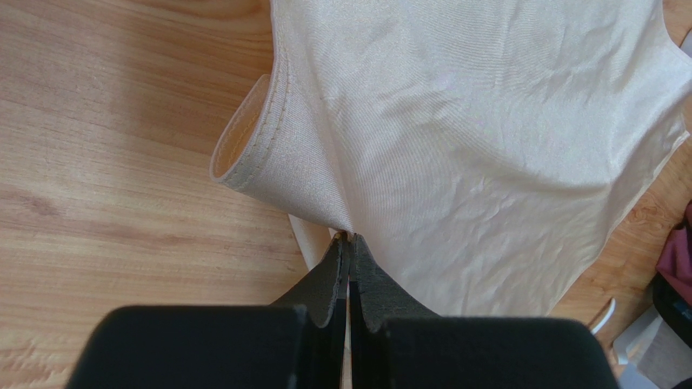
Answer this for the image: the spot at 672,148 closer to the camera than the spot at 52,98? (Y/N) N
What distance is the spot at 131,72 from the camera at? 5.8in
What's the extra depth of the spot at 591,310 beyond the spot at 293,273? 11.3in
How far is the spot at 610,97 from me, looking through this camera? 12.4in
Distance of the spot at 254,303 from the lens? 8.9in
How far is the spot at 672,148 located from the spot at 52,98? 22.2in
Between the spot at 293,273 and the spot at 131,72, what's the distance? 5.6in
